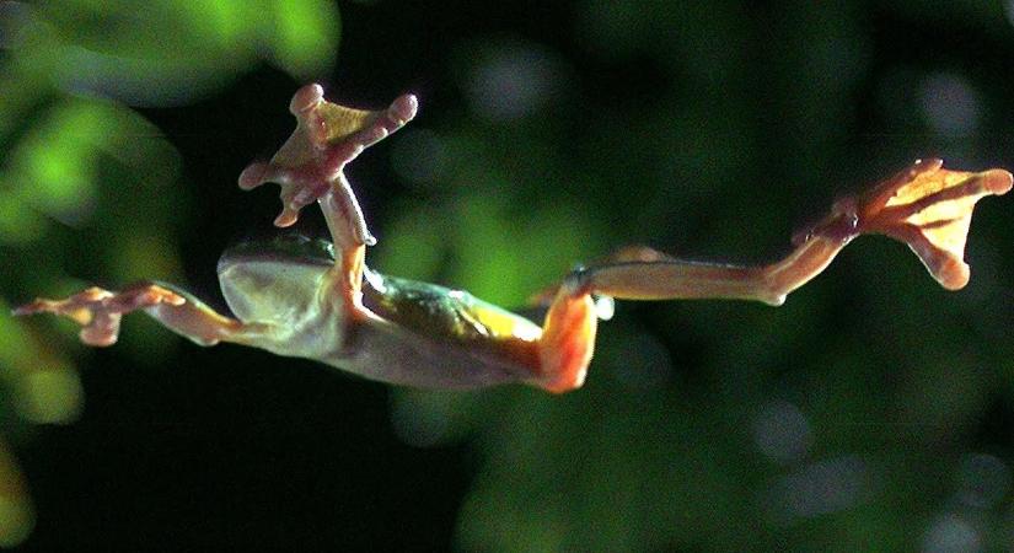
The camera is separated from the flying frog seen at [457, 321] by 21 inches.
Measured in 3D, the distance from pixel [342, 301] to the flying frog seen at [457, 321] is 1 inch.
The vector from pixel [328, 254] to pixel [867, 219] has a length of 5 inches.
